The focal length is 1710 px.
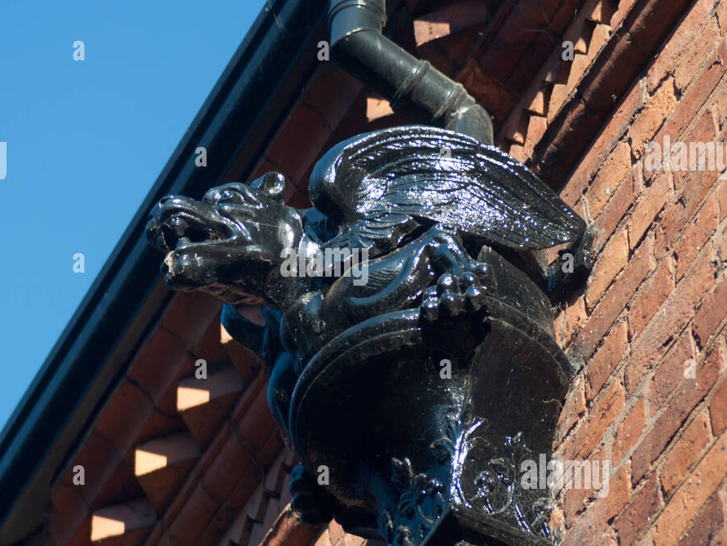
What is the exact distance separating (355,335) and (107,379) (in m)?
2.03

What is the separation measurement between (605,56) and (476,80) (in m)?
0.46

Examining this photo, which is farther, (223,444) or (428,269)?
(223,444)

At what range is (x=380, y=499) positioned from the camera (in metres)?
3.89

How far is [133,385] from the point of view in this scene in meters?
5.60

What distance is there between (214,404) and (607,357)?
1864 mm

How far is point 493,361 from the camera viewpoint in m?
3.82

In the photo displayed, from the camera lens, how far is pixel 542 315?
13.2ft

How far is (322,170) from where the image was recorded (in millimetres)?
4046

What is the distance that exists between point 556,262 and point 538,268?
9cm

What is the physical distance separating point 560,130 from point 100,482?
2125 mm

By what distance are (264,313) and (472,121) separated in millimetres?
836

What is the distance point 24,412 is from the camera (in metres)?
5.83

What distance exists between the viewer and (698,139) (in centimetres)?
394

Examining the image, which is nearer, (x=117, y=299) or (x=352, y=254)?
(x=352, y=254)

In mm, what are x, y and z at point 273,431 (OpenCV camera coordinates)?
(-283, 497, 5374)

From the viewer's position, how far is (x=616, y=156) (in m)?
4.31

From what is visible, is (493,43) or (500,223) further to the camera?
(493,43)

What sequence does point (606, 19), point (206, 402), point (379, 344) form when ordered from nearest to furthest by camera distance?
point (379, 344), point (606, 19), point (206, 402)

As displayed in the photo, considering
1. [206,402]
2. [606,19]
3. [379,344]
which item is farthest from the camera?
[206,402]

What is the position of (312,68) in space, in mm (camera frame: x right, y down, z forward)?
(-153, -614, 5146)

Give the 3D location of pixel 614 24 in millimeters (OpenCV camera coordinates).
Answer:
(651, -646, 4477)

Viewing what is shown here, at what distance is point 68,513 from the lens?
5.82 metres
